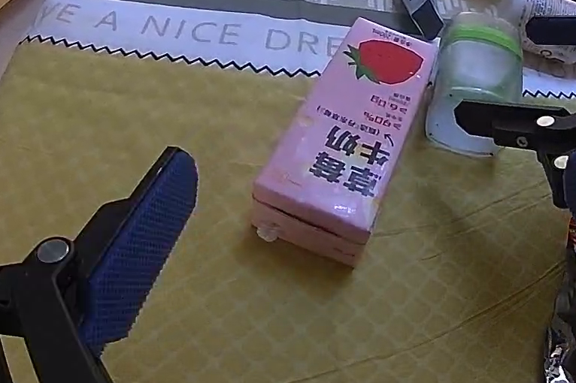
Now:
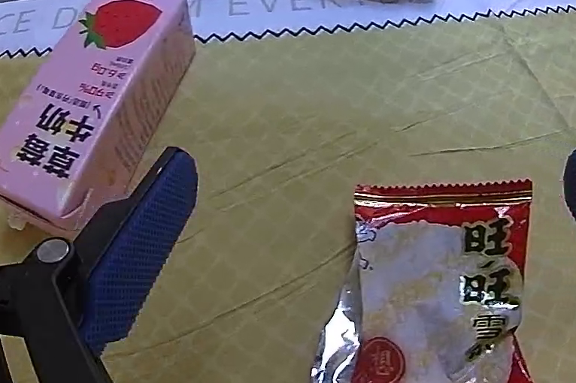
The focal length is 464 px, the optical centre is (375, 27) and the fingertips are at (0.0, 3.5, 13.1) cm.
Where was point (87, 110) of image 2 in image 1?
[378, 137]
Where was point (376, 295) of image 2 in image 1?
out of view
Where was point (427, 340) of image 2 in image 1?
out of view
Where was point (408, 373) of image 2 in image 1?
out of view
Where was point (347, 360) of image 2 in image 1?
[570, 347]
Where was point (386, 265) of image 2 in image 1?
out of view
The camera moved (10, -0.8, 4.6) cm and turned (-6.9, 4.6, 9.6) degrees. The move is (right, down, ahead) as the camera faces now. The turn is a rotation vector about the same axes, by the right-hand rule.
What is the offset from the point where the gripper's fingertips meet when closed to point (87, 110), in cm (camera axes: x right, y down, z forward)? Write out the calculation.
In image 1: (378, 137)
Lens distortion: too large to triangulate
Depth by eye ≈ 14.9 cm
Right of the camera ≈ -10.9 cm
Down from the camera ≈ 3.1 cm
Offset = (right, down, depth) - fingertips = (-10.9, 3.1, 14.9) - (0.0, 3.5, 13.1) = (-10.9, -0.4, 1.8) cm
Would the fingertips close on that exact spot? no
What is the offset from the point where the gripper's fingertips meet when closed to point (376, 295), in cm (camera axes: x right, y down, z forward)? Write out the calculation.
In image 1: out of view, so can't triangulate
Depth by eye ≈ 14.2 cm
Right of the camera ≈ 0.0 cm
Down from the camera ≈ 9.3 cm
Offset = (right, down, depth) - fingertips = (0.0, 9.3, 14.2) - (0.0, 3.5, 13.1) = (0.0, 5.8, 1.1) cm
Would the fingertips close on that exact spot? no
